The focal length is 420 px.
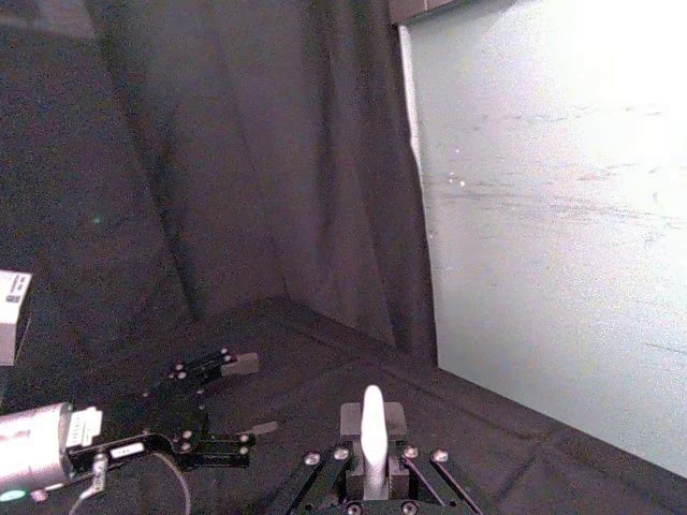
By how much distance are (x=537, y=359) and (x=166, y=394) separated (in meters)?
0.673

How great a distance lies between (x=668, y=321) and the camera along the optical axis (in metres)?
0.596

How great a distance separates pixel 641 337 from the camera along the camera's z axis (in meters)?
0.629

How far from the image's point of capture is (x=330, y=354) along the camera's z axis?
61.8cm

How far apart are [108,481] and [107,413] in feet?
0.529

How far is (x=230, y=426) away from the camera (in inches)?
19.63

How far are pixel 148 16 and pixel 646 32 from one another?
0.705 m

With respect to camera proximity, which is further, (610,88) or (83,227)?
(83,227)

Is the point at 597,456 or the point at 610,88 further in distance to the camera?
the point at 610,88

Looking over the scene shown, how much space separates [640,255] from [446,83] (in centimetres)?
42.5

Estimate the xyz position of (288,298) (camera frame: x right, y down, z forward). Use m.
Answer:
(-0.117, 0.088, 0.906)

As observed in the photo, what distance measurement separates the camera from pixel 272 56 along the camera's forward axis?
29.47 inches

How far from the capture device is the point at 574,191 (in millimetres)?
642

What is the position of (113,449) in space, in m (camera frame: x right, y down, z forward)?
(-0.171, 0.143, 0.312)

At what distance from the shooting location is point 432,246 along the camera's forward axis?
90.4cm

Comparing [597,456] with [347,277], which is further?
[347,277]

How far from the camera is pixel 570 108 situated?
0.612 meters
